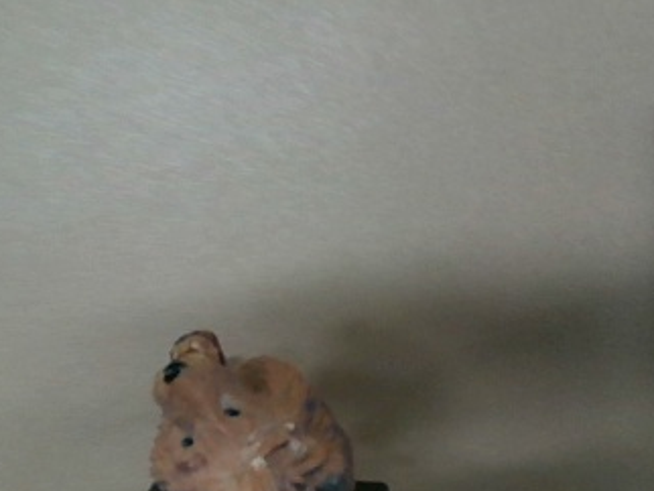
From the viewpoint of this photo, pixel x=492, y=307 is 19 centimeters away.
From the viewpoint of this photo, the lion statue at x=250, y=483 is 13 centimeters away.
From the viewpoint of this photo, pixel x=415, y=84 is 19 centimeters away.
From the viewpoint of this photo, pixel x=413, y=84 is 19 centimeters away.
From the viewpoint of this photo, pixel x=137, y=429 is 19 centimeters away.
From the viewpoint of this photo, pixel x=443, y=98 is 19 centimeters away.
